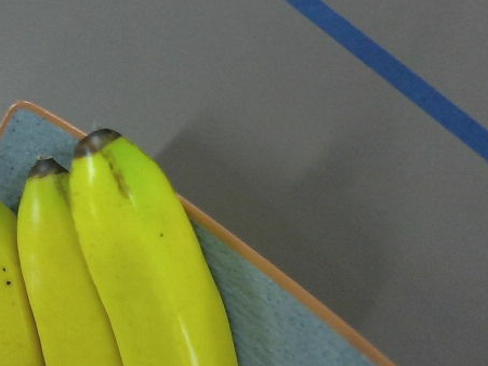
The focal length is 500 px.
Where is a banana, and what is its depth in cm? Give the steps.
Location: (141, 247)
Edge pixels: (104, 302), (209, 271)
Apparent size = √((209 - 104)² + (302 - 271)²) = 109 px
Actual size ≈ 4.0 cm
Distance from the camera = focal length × actual size / apparent size = 500 × 4.0 / 109 = 18.3 cm
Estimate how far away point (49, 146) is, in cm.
21.5
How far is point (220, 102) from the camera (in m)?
0.254
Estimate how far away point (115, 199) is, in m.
0.172
